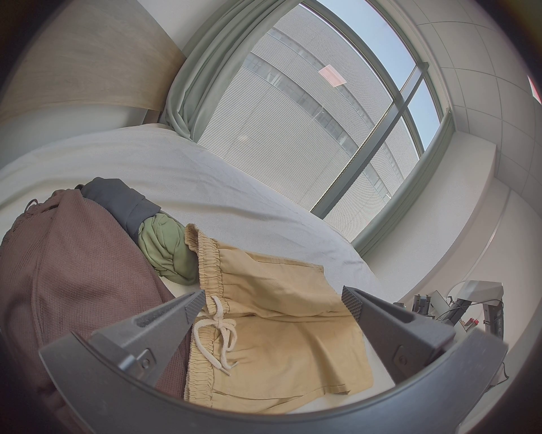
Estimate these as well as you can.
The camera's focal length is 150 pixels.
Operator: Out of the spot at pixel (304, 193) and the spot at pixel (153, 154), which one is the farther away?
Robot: spot at pixel (304, 193)
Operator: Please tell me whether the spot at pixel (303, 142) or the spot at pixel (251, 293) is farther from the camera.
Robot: spot at pixel (303, 142)
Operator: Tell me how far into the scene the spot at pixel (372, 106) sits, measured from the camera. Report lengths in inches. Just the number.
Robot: 42
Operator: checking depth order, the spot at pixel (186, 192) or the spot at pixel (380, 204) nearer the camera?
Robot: spot at pixel (186, 192)
